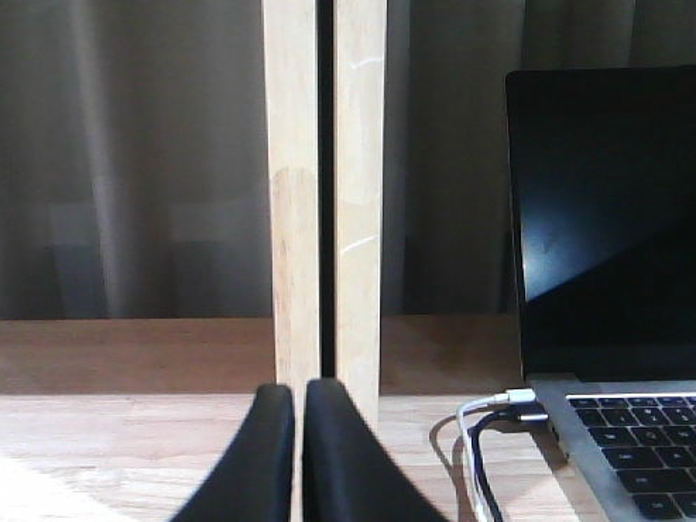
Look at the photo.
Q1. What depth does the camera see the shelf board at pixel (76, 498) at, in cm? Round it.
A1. 39 centimetres

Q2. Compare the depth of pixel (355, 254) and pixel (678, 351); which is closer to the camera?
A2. pixel (355, 254)

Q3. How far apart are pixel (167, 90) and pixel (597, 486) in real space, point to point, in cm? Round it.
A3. 46 centimetres

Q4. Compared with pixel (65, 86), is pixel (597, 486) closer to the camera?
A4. yes

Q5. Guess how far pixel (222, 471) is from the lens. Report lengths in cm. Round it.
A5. 9 centimetres

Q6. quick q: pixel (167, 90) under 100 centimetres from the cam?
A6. yes

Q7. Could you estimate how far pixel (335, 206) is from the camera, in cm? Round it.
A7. 26 centimetres

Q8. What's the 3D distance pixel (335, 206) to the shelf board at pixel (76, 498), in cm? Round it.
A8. 25 centimetres

